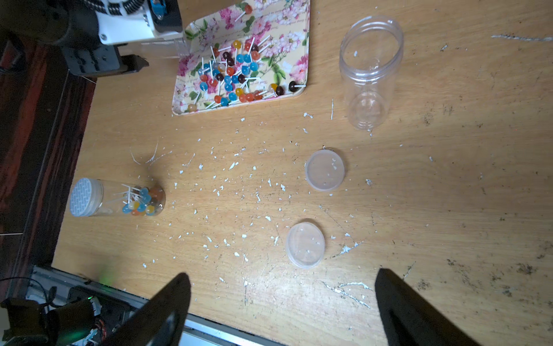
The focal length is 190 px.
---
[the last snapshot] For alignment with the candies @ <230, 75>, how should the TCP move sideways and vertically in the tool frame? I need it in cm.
Left by 10.1 cm, then up by 7.7 cm

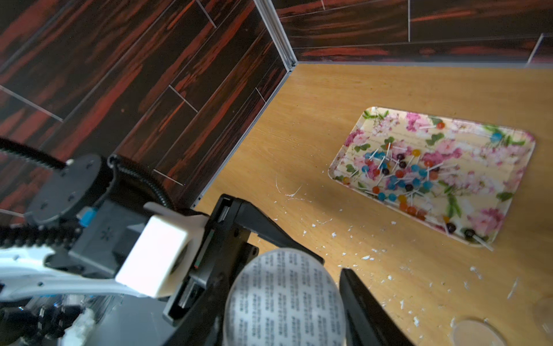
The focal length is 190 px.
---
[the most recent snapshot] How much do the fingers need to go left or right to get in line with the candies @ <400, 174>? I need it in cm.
Right by 24.6 cm

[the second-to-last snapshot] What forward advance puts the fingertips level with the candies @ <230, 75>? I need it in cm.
About 35.1 cm

